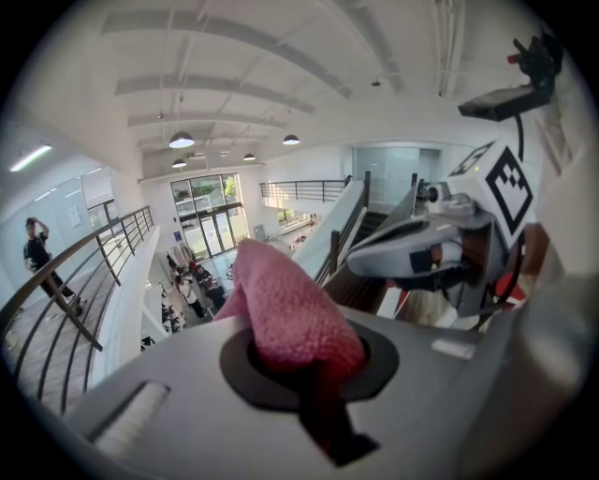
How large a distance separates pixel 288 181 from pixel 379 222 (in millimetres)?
4391

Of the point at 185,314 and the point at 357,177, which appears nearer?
the point at 185,314

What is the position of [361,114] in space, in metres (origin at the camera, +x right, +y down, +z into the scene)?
(1.809, -3.505, 3.221)

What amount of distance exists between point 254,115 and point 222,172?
11.589 ft

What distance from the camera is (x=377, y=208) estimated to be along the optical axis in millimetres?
5493

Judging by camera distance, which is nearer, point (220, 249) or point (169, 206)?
point (169, 206)

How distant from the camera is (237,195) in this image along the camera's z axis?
7347mm

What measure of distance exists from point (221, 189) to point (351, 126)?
6.536 m

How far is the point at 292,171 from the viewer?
19.657 feet

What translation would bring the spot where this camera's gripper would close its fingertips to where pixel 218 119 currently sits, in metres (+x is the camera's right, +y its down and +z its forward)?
(-2.516, -3.560, 3.139)

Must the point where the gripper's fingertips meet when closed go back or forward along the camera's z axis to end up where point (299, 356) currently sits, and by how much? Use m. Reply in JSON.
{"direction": "back", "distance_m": 0.052}

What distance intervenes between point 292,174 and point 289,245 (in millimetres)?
3699

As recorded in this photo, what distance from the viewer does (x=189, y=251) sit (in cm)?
558.2

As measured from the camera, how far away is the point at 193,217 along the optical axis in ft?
19.006

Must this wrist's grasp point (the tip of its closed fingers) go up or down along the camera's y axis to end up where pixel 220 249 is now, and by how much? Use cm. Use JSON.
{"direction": "down", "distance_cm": 84.2}

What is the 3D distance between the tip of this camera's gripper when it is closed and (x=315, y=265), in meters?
2.938

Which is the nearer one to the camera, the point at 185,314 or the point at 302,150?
the point at 185,314

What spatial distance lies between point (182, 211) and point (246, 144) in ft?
14.634

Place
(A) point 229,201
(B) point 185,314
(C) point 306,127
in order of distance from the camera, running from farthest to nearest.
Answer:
1. (A) point 229,201
2. (C) point 306,127
3. (B) point 185,314

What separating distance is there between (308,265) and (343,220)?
4.814ft

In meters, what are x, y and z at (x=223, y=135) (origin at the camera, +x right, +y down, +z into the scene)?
(-3.179, -4.055, 4.689)

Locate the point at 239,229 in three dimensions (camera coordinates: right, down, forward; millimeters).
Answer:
(-3573, -264, 7839)

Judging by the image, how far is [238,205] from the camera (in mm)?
7519

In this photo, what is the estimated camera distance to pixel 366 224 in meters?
3.922

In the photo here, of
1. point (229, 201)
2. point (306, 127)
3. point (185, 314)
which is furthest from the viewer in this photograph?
point (229, 201)

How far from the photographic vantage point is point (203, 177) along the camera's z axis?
579.8cm

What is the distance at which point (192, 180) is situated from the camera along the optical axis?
17.755 feet
